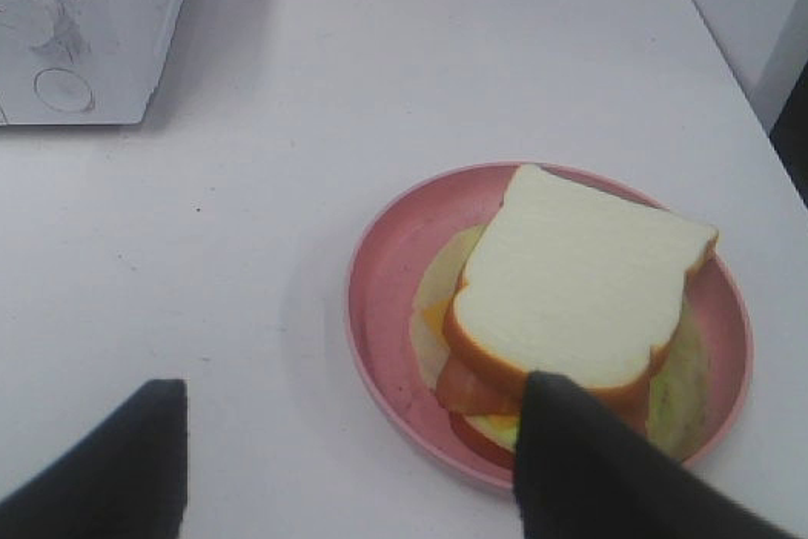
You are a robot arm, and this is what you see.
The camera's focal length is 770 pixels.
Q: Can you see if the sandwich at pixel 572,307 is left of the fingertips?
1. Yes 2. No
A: 2.
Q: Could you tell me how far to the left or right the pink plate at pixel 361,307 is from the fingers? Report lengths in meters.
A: 0.012 m to the right
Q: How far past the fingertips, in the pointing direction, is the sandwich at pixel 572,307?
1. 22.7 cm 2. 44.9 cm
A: 1.
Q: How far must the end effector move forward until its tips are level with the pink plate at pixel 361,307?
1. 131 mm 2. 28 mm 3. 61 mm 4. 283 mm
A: 4.
